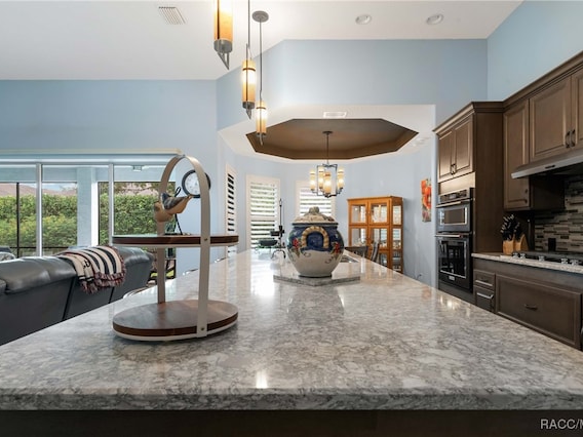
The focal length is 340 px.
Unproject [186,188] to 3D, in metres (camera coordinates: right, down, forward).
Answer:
(-1.57, -0.45, 5.12)

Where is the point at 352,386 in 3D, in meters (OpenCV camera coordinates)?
(0.08, 0.22, 0.44)

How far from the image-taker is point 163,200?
0.73 m

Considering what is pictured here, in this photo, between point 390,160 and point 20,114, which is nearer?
point 20,114

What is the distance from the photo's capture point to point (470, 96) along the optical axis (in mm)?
4000

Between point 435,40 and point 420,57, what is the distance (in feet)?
0.86

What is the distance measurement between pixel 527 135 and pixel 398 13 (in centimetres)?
177

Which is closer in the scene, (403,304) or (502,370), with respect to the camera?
(502,370)

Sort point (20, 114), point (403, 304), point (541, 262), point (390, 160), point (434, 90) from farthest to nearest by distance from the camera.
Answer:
point (390, 160) > point (20, 114) > point (434, 90) > point (541, 262) > point (403, 304)

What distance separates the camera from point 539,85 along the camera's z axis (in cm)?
268

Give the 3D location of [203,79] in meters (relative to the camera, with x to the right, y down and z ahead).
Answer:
(-1.27, -2.02, 4.97)

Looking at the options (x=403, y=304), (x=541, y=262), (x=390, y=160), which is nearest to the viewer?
(x=403, y=304)

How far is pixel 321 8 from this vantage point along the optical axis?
11.3 ft

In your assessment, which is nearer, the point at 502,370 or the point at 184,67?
the point at 502,370

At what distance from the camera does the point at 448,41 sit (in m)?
4.00

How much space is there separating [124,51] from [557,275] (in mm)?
4870

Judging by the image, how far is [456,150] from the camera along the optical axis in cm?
347

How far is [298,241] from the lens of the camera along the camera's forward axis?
3.81 ft

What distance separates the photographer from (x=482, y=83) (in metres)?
4.00

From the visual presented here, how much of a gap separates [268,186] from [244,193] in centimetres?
67

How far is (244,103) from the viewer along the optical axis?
2.37 meters

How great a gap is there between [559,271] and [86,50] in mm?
5219

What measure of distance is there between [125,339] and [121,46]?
14.8ft
